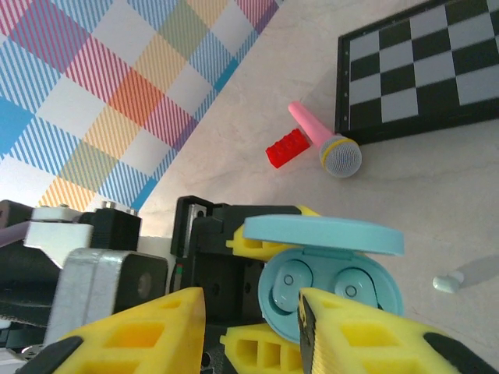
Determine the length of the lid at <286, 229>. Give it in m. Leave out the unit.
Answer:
0.054
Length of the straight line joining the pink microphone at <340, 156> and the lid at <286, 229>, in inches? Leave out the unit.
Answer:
12.0
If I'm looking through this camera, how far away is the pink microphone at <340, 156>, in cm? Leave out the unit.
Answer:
38.4
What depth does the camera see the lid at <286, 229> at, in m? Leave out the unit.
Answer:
0.103
